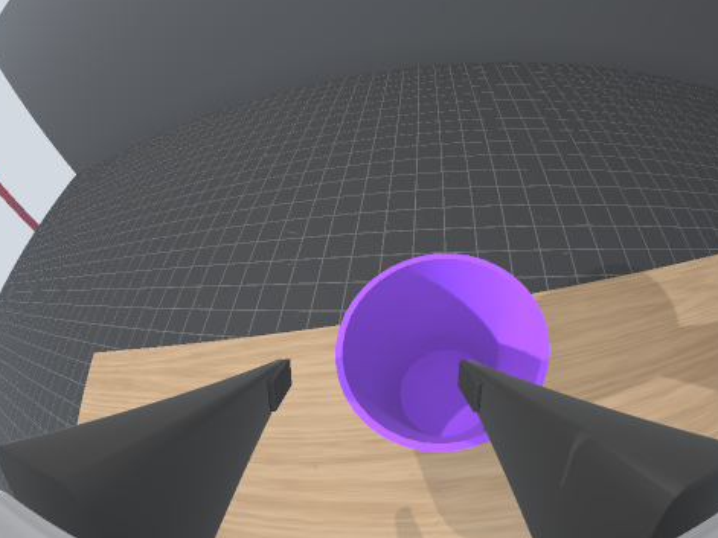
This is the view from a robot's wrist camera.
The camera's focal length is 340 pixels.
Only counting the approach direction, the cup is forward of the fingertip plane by 7cm.
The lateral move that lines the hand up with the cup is 3cm right.
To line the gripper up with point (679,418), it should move 19cm right and 5cm down.
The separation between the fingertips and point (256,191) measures 30cm.
